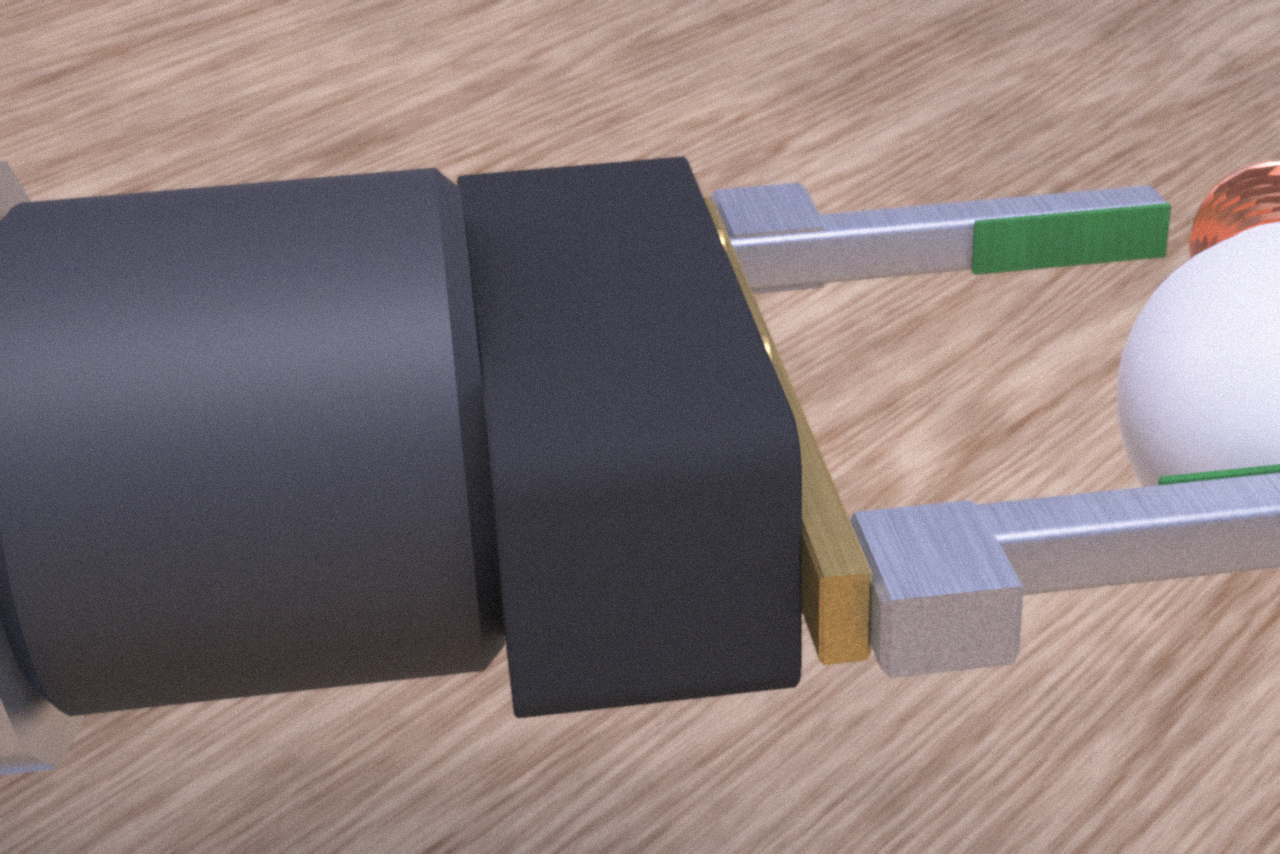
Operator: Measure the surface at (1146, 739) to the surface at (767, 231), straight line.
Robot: 0.197 m
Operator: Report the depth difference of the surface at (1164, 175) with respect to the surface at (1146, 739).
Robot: 0.229 m
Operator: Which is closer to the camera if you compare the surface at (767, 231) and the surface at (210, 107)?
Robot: The surface at (767, 231)
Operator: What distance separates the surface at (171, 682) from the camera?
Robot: 0.237 m
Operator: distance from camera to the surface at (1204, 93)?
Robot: 0.720 m
